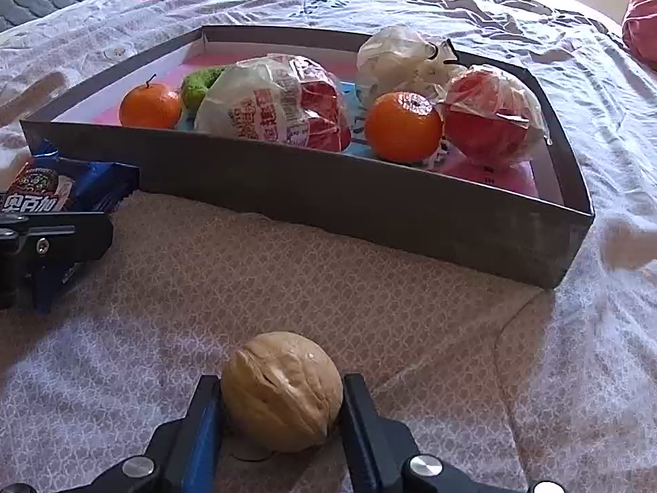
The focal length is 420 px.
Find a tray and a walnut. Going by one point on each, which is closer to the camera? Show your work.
Tray: pixel (356, 205), depth ≈ 16.3 cm
Walnut: pixel (283, 389), depth ≈ 10.0 cm
Depths: 10.0 < 16.3
Closer to the camera: walnut
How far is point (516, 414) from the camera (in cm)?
11.6
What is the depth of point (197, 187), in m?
0.189
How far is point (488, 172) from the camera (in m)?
0.198
